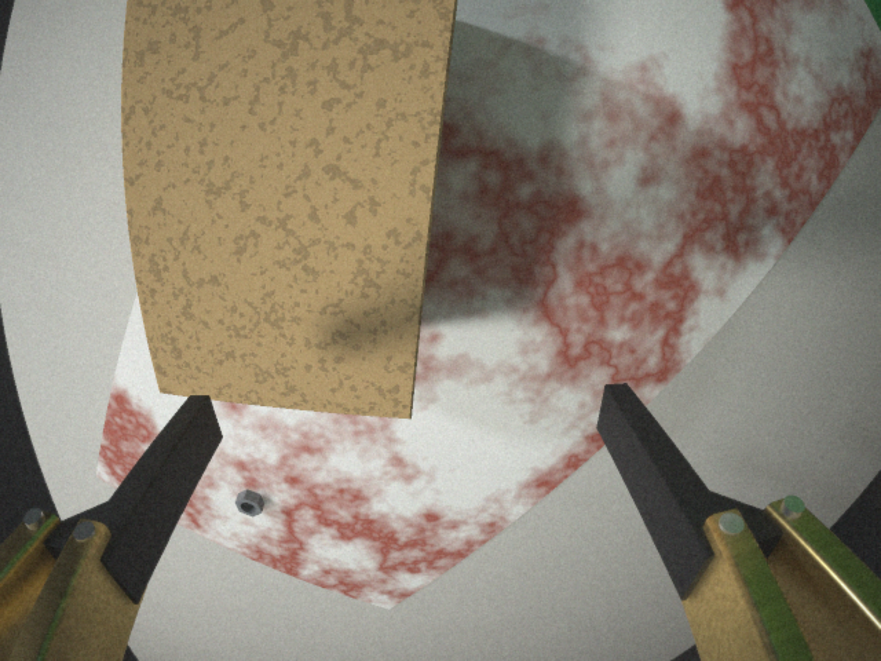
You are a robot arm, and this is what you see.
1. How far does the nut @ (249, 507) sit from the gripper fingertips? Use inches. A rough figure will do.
8
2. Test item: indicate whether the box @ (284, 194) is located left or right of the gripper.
left
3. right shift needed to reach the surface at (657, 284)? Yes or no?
Yes
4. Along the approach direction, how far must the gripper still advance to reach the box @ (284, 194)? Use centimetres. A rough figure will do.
3
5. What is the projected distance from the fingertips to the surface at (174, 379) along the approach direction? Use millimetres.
33
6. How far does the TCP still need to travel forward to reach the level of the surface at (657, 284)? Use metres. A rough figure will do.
0.10
